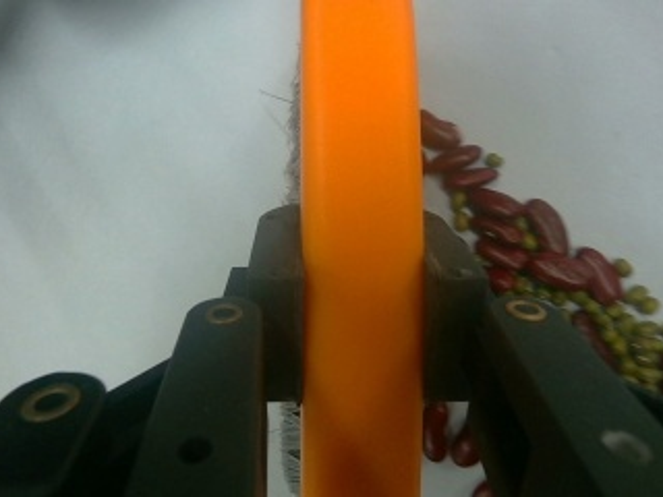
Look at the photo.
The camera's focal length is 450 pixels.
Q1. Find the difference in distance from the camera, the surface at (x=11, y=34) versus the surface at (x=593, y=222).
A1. 76 mm

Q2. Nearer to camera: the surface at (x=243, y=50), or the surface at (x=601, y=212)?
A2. the surface at (x=601, y=212)

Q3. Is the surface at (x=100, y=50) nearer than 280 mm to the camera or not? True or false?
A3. true

